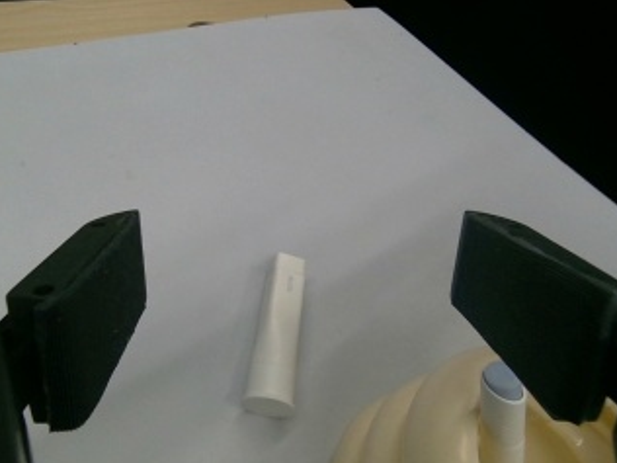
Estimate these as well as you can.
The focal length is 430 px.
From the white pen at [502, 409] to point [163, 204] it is 8.5 inches.
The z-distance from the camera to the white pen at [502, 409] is 5.1 inches.
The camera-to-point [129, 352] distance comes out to 8.2 inches.
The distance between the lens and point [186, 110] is 12.7 inches.
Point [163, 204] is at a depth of 10.5 inches.
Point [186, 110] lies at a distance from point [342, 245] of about 6.3 inches.
